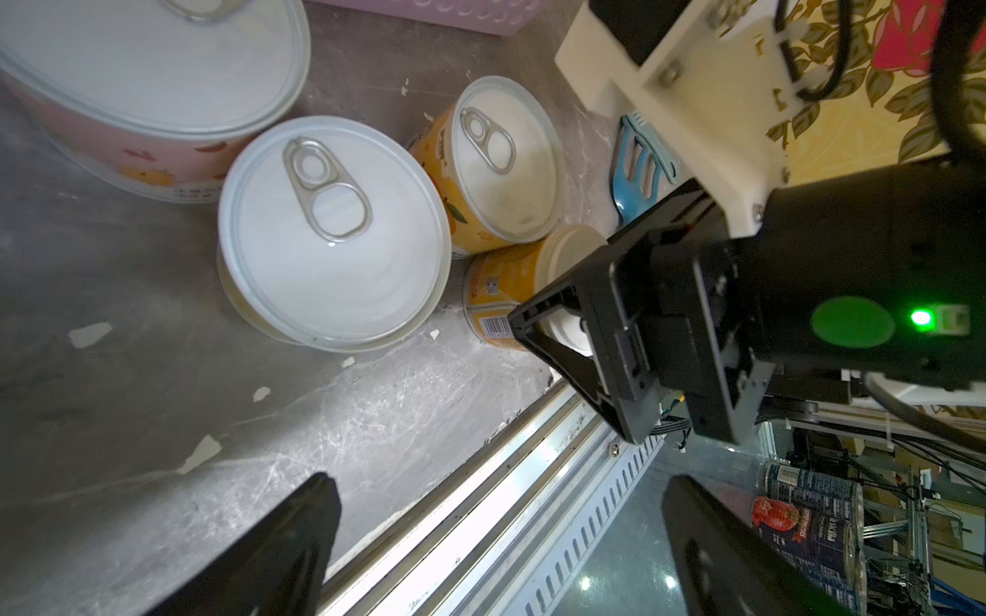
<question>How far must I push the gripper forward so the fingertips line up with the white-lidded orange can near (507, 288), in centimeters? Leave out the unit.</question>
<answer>10.6</answer>
